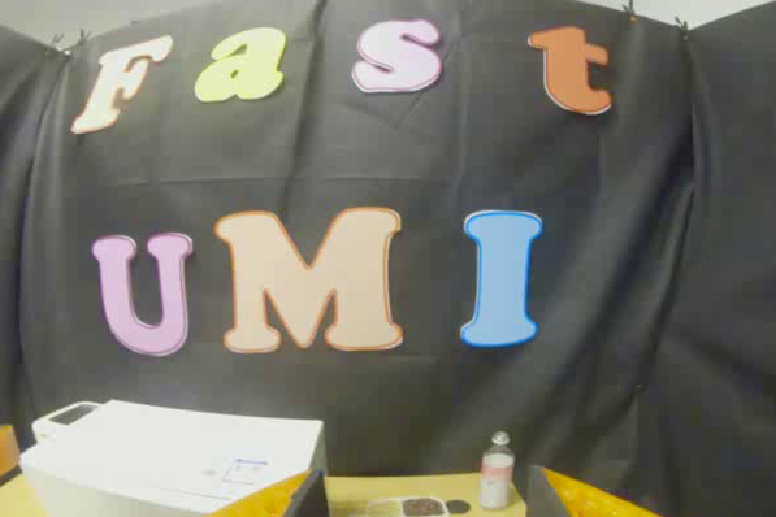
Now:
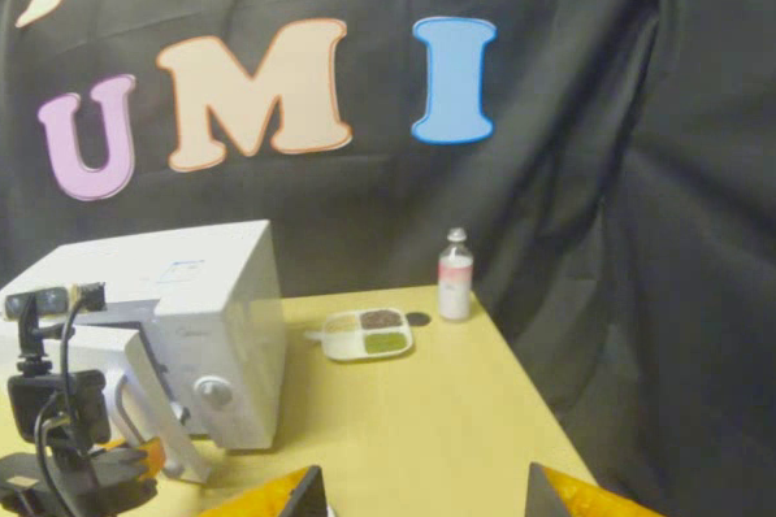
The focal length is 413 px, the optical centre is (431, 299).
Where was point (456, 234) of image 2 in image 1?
[500, 437]
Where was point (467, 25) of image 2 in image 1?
[515, 219]
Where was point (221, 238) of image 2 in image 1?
[280, 436]
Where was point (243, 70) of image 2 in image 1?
[300, 256]
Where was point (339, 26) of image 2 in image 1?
[394, 218]
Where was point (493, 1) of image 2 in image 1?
[539, 187]
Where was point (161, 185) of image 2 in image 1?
[214, 354]
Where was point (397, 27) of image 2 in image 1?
[448, 221]
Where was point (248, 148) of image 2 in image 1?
[303, 340]
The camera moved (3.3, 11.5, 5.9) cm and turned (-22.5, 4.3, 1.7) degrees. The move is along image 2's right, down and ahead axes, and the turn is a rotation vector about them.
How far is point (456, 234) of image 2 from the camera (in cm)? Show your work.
Match in image 1: (500, 437)
Lens distortion: too large to triangulate
Estimated depth ≈ 73.0 cm
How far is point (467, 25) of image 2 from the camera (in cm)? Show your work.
Match in image 1: (515, 219)
Lens distortion: too large to triangulate
Estimated depth ≈ 63.5 cm
